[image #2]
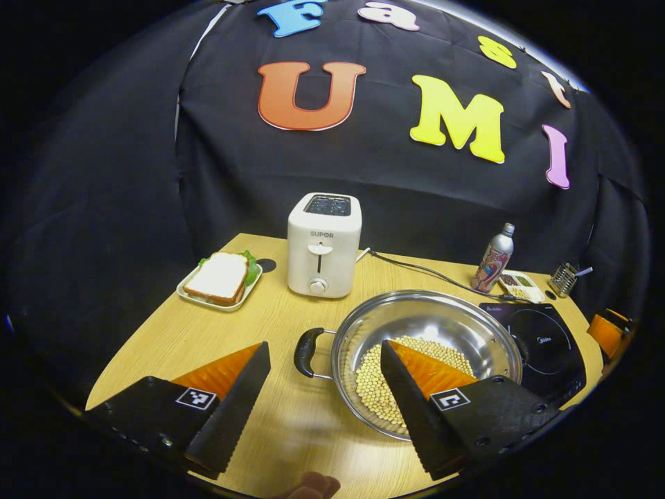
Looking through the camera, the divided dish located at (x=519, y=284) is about 429 mm away.
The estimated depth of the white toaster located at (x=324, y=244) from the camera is 335 mm.
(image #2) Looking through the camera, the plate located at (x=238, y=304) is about 324 mm away.
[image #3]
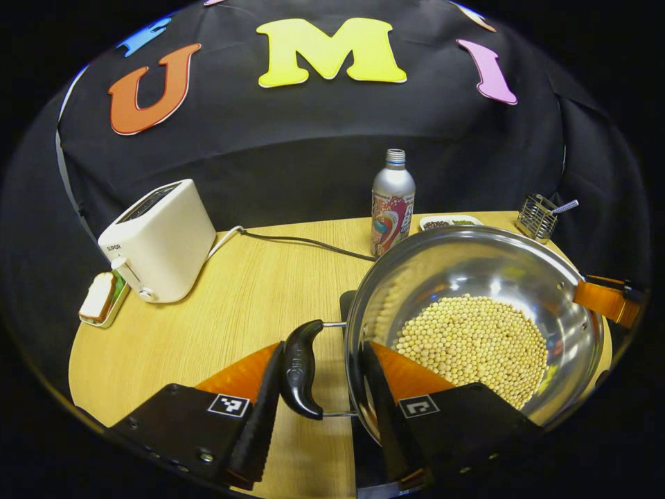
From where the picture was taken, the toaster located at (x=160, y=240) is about 248 mm away.
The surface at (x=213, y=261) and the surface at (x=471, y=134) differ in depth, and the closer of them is the surface at (x=213, y=261).
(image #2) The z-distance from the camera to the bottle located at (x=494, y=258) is 388 mm.
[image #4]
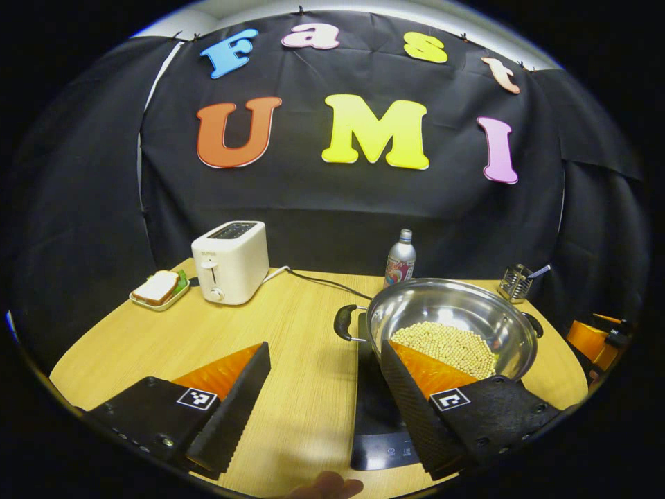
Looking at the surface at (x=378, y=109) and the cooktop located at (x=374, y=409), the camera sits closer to the cooktop located at (x=374, y=409).
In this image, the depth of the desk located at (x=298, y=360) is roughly 311 mm.
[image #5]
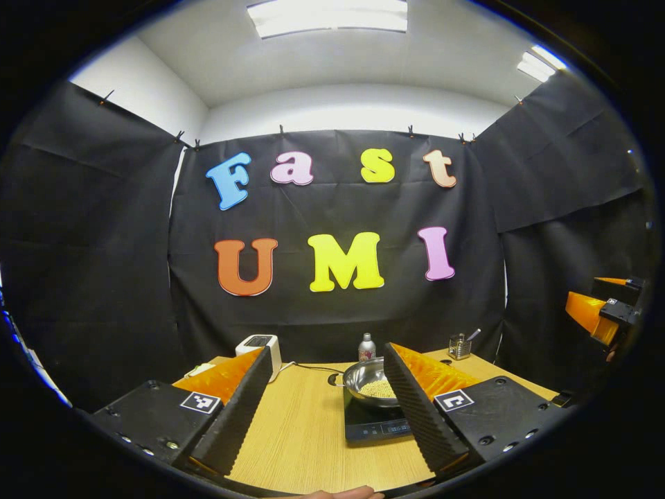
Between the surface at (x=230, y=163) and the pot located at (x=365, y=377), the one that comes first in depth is the pot located at (x=365, y=377).
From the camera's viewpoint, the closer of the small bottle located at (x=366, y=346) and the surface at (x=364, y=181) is the small bottle located at (x=366, y=346).
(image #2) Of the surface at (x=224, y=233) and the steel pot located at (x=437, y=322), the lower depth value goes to the steel pot located at (x=437, y=322).
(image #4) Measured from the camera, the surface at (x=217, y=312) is 411 mm away.
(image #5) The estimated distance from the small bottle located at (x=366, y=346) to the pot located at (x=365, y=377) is 172 mm.
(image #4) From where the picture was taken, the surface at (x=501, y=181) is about 583 mm away.
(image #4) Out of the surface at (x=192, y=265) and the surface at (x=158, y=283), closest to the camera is the surface at (x=158, y=283).
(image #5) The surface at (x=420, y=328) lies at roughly 932 mm from the camera.
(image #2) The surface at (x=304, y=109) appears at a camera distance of 484 mm.
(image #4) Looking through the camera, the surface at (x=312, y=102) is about 555 mm away.
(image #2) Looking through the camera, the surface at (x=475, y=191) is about 580 mm away.
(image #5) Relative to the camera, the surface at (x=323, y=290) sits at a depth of 974 mm.
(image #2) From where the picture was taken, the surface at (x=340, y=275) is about 366 mm away.
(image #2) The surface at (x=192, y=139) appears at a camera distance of 494 mm.
